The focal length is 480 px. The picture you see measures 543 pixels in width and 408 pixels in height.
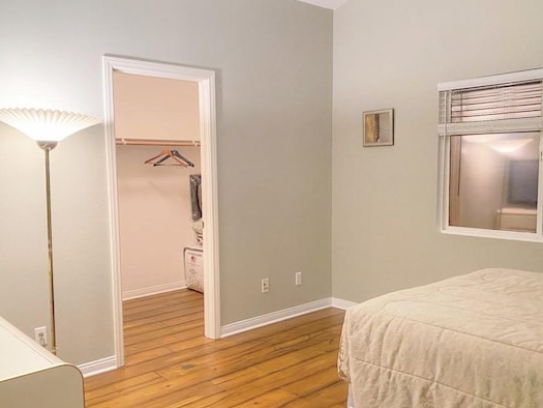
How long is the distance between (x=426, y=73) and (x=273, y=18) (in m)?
1.35

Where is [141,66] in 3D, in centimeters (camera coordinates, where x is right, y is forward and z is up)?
(-90, 329, 95)

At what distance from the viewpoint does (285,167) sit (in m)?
4.25

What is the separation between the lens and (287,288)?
4346 mm

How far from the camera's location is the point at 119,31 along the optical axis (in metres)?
3.17

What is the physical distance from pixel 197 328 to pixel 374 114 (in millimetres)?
2449

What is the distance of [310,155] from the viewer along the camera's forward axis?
445 centimetres

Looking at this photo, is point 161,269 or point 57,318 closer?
point 57,318

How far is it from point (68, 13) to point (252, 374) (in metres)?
2.59

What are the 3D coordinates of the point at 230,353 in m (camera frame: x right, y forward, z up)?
(-0.31, 3.51, -1.12)

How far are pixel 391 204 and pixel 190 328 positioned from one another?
2060 mm

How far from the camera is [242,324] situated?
4003 mm

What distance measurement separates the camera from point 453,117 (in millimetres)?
3848

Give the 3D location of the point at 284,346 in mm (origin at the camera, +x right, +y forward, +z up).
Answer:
(104, 3662, -1104)

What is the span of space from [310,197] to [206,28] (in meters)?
1.75

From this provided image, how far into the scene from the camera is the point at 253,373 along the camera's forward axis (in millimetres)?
3173

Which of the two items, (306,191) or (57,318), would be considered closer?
(57,318)

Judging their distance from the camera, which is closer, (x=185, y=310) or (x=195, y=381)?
(x=195, y=381)

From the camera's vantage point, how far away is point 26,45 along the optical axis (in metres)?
2.79

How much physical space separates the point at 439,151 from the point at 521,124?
2.05 feet

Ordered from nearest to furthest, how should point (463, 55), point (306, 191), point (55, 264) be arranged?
point (55, 264), point (463, 55), point (306, 191)

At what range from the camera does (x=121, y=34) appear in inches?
125

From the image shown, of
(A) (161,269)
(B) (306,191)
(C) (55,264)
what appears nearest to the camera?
(C) (55,264)
